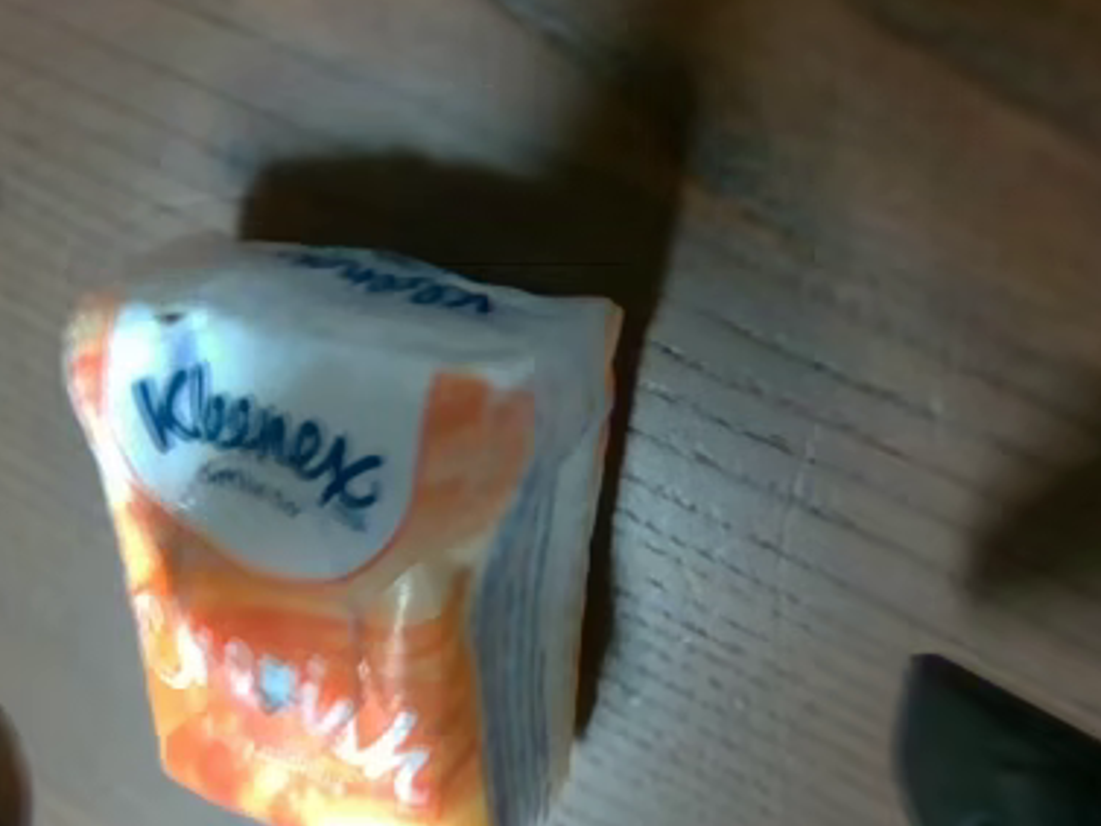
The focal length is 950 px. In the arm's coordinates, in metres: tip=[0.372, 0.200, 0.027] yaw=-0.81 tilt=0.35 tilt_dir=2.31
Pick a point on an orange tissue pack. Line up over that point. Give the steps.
Orange tissue pack: pixel (340, 404)
Going straight down, the gripper lands at: (450, 725)
Error right in the picture ≈ -0.013 m
Error up in the picture ≈ 0.034 m
Picture right, in the arm's axes = (cos(yaw), sin(yaw)) = (cos(-0.81), sin(-0.81)) = (0.689, -0.724)
Picture up, in the arm's axes = (-sin(yaw), cos(yaw)) = (0.724, 0.689)
Move = error right * picture right + error up * picture up = -0.013 * (0.689, -0.724) + 0.034 * (0.724, 0.689) = (0.016, 0.033) m
New position = tip + move = (0.372, 0.200) + (0.016, 0.033) = (0.388, 0.233) m
Length of the move = sqrt(0.016^2 + 0.033^2) = 0.037 m
Lined up before moving (within 0.02 m)? 0.037 >= 0.02, so no
